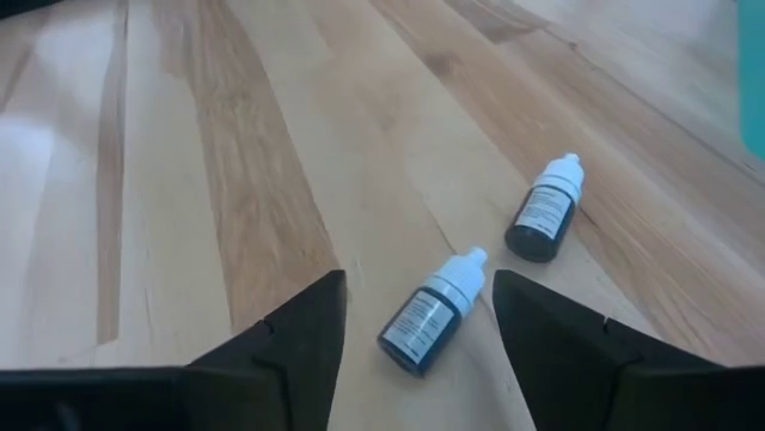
Straight-line check: does the small dark food coloring bottle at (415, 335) lie more than 0.8 cm from the fingertips? True or false?
=> True.
Hey, can you tell me whether the white cap at (458, 280) is to the left of the gripper? True or false?
=> False.
